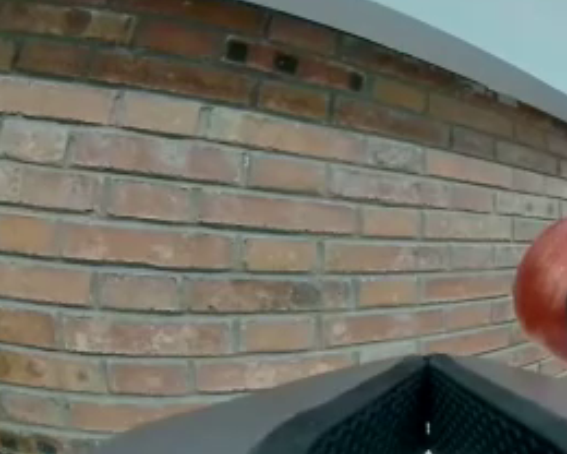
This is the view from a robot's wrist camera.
Between the surface at [463, 29] and the surface at [391, 352], which is nearer the lens?
Answer: The surface at [463, 29].
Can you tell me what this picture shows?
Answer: A weathered brick wall with pale mortar fills the view, with a rounded red object at the right edge and dark textured gripper fingers at the bottom.
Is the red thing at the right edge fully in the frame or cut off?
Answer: Cut off by the edge
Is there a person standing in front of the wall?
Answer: No, nobody is visible.
Which object, the apple at [563, 282] or the surface at [243, 223], has more distance to the camera?
Answer: The surface at [243, 223].
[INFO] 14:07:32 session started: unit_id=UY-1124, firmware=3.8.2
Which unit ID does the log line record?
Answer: UY-1124
